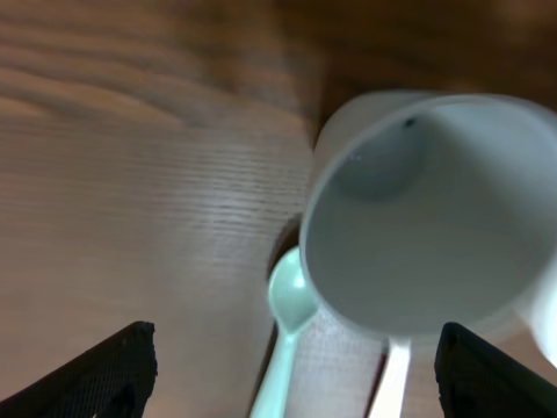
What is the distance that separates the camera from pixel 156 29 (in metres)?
0.156

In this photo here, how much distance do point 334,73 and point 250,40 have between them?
0.039 meters

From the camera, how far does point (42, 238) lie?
0.196 metres

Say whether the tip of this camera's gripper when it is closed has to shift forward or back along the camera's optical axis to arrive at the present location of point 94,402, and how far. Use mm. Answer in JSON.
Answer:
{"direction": "back", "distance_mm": 26}

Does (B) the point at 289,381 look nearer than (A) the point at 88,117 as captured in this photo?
No

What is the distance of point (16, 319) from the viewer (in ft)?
0.715

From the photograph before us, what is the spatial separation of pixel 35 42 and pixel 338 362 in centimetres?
22.7

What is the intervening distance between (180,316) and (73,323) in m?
0.062

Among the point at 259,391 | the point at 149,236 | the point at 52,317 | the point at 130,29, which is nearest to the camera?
the point at 130,29

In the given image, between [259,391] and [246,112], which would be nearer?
[246,112]

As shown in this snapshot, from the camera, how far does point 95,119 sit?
0.171m

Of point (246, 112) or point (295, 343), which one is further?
point (295, 343)

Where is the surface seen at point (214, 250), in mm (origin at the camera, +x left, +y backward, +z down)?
(34, -199, 22)

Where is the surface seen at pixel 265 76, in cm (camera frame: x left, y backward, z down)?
(0.6, -16.4, -5.8)

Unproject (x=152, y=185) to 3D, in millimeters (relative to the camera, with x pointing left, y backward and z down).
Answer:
(61, -184, -12)

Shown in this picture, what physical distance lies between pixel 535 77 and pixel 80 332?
27.1 cm

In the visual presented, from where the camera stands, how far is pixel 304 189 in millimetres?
185

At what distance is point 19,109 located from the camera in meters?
0.170

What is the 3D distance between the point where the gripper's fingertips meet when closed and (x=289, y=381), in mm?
157

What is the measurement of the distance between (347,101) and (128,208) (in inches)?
4.63

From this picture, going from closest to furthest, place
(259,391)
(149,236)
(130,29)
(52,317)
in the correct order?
1. (130,29)
2. (149,236)
3. (52,317)
4. (259,391)

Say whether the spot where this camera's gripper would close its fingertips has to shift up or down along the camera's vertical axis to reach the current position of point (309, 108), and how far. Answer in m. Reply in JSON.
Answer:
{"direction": "up", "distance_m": 0.079}

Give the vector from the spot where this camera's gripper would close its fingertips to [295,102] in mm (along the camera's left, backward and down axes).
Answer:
(-5, -73, -81)

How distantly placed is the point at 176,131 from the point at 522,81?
0.157 metres

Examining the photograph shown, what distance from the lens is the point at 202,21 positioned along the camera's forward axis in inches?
6.11

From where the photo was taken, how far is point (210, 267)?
8.00 inches

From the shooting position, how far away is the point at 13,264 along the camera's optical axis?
0.665 feet
